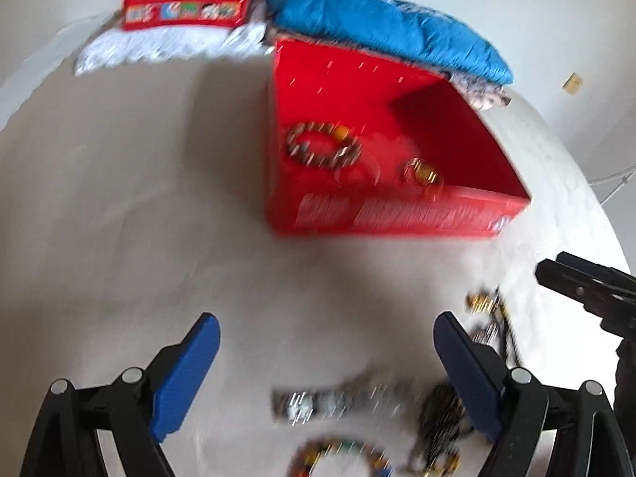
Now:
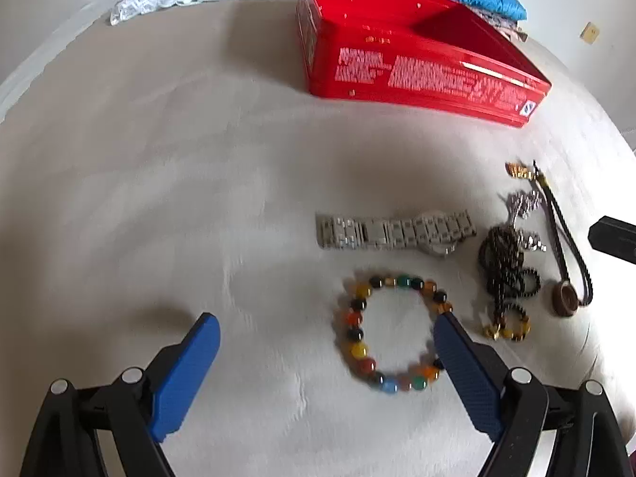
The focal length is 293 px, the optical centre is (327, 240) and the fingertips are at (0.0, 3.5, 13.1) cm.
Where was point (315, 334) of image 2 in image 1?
out of view
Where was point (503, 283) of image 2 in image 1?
[438, 433]
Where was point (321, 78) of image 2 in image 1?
[281, 219]
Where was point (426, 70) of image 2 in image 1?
[396, 208]
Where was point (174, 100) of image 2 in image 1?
[129, 230]
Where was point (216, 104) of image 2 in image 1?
[172, 242]
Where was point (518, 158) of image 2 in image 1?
[482, 285]
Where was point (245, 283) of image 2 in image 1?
[214, 453]
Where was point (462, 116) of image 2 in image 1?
[429, 241]
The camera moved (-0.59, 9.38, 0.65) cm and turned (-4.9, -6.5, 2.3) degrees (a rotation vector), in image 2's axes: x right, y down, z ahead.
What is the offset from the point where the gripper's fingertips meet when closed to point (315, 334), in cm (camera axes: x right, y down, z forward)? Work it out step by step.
Same point in image 1: out of view, so can't triangulate
Estimated depth ≈ 13.5 cm
Right of the camera ≈ -0.6 cm
Down from the camera ≈ 4.5 cm
From the fingertips = (right, down, depth) - fingertips = (-0.6, 4.5, 13.5) - (0.0, 3.5, 13.1) = (-0.6, 1.0, 0.4) cm
If I closed now, would that point be between the fingertips? maybe
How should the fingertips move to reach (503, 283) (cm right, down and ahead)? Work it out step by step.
Same point in image 1: (438, 433)
Lens distortion: too large to triangulate
Estimated depth ≈ 15.7 cm
Right of the camera ≈ 10.9 cm
Down from the camera ≈ 2.7 cm
From the fingertips = (right, down, depth) - fingertips = (10.9, 2.7, 15.7) - (0.0, 3.5, 13.1) = (10.9, -0.8, 2.6) cm
If I closed now, would that point be between the fingertips? no
